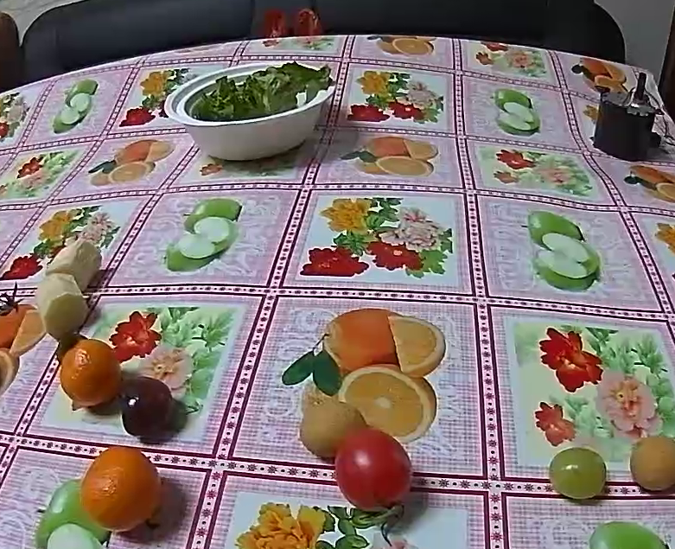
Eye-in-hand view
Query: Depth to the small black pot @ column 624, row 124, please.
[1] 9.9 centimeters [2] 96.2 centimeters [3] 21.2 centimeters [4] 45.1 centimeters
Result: 4
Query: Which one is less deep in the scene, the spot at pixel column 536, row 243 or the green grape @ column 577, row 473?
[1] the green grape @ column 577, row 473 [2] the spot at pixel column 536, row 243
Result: 1
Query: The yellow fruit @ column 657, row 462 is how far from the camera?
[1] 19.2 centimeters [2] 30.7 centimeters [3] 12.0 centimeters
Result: 1
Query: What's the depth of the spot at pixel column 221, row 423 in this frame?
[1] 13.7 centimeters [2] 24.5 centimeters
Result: 2
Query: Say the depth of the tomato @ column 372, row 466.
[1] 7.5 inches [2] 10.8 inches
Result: 1
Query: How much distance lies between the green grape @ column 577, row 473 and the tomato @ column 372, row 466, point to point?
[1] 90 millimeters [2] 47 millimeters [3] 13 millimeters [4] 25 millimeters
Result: 1
